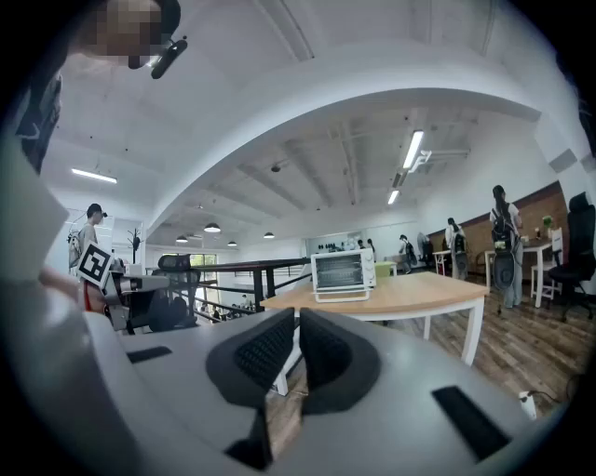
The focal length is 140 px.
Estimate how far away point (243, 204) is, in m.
5.156
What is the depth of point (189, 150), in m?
1.762
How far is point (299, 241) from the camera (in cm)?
639.1
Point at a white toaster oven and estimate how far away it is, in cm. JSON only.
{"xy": [345, 271], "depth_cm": 93.5}
